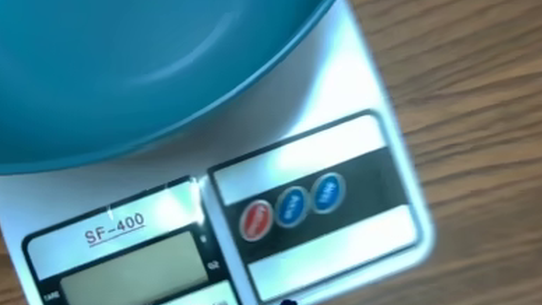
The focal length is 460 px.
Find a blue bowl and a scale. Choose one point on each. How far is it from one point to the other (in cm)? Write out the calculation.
Blue bowl: pixel (44, 41), depth ≈ 16.1 cm
Scale: pixel (263, 211), depth ≈ 17.0 cm
Offset in the image plane ≈ 9.9 cm
Depth offset = 17.0 - 16.1 = 0.9 cm
Straight-line distance = √(offset in the image plane² + depth offset²) = √(9.9² + 0.9²) = 9.9 cm
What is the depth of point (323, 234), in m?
0.17
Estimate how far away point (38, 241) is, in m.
0.17
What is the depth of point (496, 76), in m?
0.20
